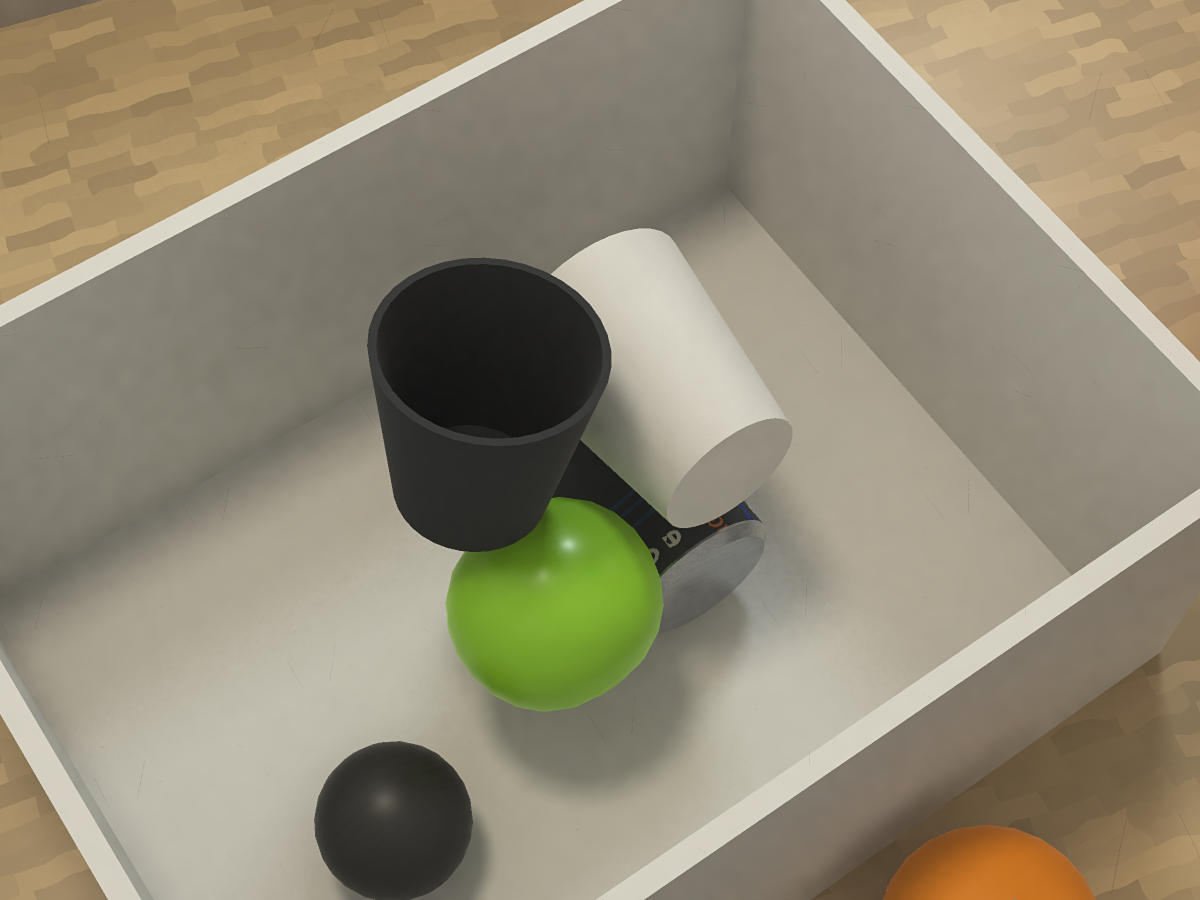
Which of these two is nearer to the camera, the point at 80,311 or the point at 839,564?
the point at 80,311

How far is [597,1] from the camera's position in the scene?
75.5 centimetres

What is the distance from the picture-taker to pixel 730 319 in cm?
88.4

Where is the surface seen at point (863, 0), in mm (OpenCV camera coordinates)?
(132, -225, 980)

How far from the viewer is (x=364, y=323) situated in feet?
2.696

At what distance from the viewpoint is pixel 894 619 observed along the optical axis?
0.813 meters

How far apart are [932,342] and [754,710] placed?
0.172 meters

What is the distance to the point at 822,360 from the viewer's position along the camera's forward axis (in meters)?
0.874

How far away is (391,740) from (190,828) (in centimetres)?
8.5

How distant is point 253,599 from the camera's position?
814 millimetres

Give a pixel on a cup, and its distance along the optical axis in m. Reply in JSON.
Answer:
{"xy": [674, 383], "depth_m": 0.703}

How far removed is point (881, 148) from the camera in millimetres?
775

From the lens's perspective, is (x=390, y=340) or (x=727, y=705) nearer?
(x=390, y=340)

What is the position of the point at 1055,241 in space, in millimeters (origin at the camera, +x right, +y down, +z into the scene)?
(164, -75, 703)

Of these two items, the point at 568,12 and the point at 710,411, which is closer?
the point at 710,411

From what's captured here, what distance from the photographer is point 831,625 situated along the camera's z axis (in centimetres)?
81.2

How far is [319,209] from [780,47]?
20.5cm

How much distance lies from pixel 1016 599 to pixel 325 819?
0.988 ft
